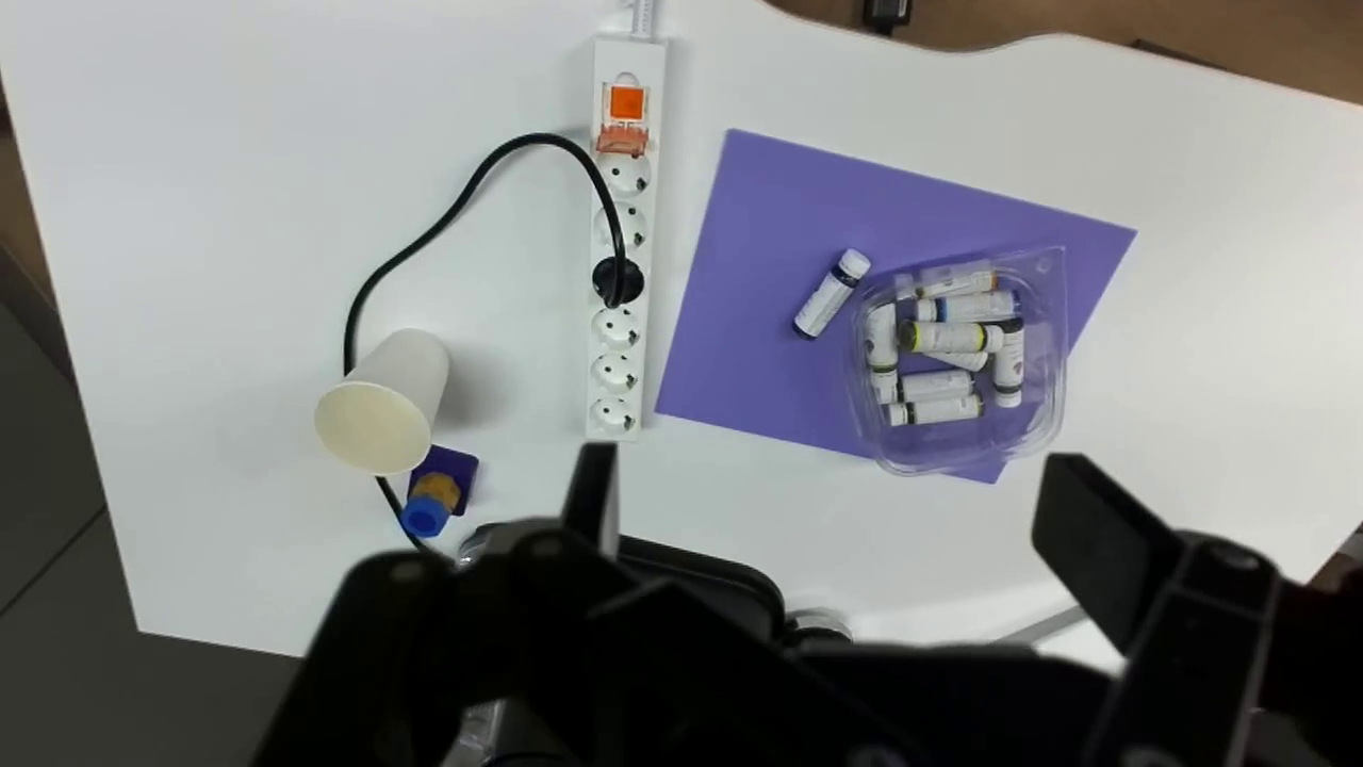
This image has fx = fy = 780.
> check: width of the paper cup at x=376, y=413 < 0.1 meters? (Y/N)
Y
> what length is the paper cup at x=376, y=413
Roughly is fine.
About 0.12 meters
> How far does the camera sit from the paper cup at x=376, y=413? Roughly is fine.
About 0.57 meters
